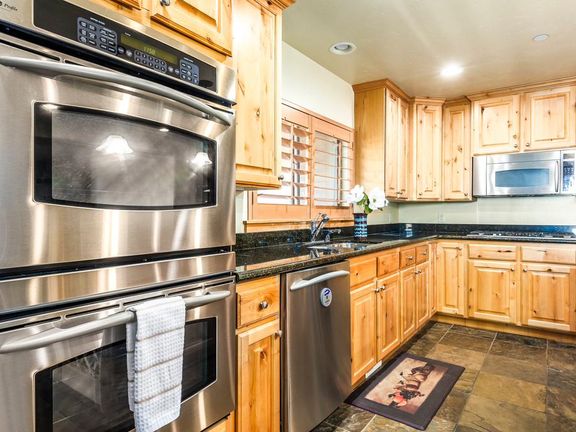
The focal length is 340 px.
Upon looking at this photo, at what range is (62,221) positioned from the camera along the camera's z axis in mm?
836

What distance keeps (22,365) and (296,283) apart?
104 centimetres

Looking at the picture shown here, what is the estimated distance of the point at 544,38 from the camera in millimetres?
2506

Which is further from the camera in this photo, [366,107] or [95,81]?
[366,107]

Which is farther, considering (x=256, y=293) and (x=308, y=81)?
(x=308, y=81)

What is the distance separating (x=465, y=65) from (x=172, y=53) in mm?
2832

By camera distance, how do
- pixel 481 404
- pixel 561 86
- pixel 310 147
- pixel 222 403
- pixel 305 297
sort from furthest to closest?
pixel 561 86 → pixel 310 147 → pixel 481 404 → pixel 305 297 → pixel 222 403

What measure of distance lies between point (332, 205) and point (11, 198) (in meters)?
2.52

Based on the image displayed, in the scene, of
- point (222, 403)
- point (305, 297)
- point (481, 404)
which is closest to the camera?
point (222, 403)

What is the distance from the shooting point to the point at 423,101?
3922 millimetres

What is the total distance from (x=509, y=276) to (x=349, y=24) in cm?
278

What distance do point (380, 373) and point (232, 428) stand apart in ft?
4.91

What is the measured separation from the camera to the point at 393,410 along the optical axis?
203 cm

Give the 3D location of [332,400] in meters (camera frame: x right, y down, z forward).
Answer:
(0.24, 0.99, 1.84)

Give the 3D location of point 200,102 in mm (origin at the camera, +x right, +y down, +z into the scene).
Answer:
(-284, -366, 1120)

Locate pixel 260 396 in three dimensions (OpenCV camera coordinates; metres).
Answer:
(-0.12, 0.76, 1.44)

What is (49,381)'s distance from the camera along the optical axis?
0.83m

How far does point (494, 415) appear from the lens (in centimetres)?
196

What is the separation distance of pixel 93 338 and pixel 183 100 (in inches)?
28.0

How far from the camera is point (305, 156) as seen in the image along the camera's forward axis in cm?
275

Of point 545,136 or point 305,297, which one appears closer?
point 305,297

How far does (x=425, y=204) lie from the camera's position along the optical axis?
434 centimetres

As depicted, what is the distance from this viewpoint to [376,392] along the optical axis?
2236 millimetres
